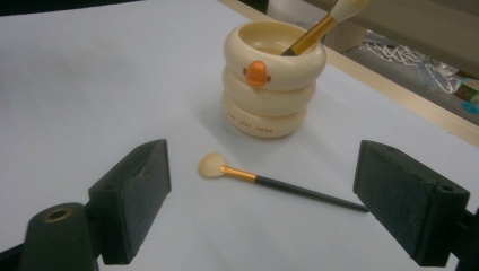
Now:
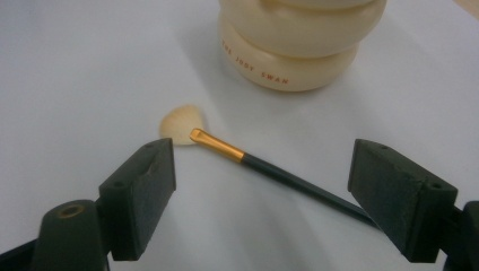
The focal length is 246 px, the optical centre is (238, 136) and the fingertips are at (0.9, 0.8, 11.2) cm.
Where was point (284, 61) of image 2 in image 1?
[267, 119]
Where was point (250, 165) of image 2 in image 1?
[262, 183]
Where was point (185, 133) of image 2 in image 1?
[216, 169]
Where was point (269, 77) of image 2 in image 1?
[261, 129]
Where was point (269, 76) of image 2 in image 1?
[261, 129]
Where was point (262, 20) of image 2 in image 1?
[255, 97]
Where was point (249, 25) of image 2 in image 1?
[247, 101]
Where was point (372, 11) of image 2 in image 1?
[310, 89]
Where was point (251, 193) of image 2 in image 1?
[266, 199]
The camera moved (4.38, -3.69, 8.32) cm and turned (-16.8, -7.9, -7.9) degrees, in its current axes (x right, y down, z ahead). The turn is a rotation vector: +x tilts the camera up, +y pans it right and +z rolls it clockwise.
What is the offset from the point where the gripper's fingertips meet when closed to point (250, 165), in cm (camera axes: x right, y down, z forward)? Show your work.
Match in image 1: (262, 183)
Lens distortion: small
Corrected for the turn = (262, 183) rotated by (16.8, 7.9, 7.9) degrees = (295, 116)
Shift in y = 116 − 165 = -49 px
Pixels from centre = 116 − 136 = -20 px
Depth = (focal length × move down − pixels from centre × move ahead) ÷ shift = (246 × (-3.69) − (-20) × 8.32) ÷ (-49) = (-907.74 − (-166.4)) ÷ (-49) = -741.34 ÷ (-49) = 15.1 cm
Right of the camera = (x − centre x) × depth ÷ focal length = (250 − 238) × 15.1 ÷ 246 = 0.7 cm
Down from the camera = (y − centre y) × depth ÷ focal length = (165 − 136) × 15.1 ÷ 246 = 1.8 cm
Offset = (right, down, depth) − fingertips = (0.7, 1.8, 15.1) − (0.9, 0.8, 11.2) = (-0.2, 1.0, 3.9) cm
Between the fingers? no
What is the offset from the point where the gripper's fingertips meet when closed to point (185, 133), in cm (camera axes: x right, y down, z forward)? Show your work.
Match in image 1: (216, 169)
Lens distortion: small
Corrected for the turn = (216, 169) rotated by (16.8, 7.9, 7.9) degrees = (251, 95)
Shift in x = 251 − 185 = 66 px
Pixels from centre = 251 − 238 = 13 px
Depth = (focal length × move right − pixels from centre × move ahead) ÷ shift = (246 × 4.38 − 13 × 8.32) ÷ 66 = (1077.48 − 108.16) ÷ 66 = 969.32 ÷ 66 = 14.7 cm
Right of the camera = (x − centre x) × depth ÷ focal length = (185 − 238) × 14.7 ÷ 246 = -3.2 cm
Down from the camera = (y − centre y) × depth ÷ focal length = (133 − 136) × 14.7 ÷ 246 = -0.2 cm
Offset = (right, down, depth) − fingertips = (-3.2, -0.2, 14.7) − (0.9, 0.8, 11.2) = (-4.1, -1.0, 3.5) cm
Between the fingers? no
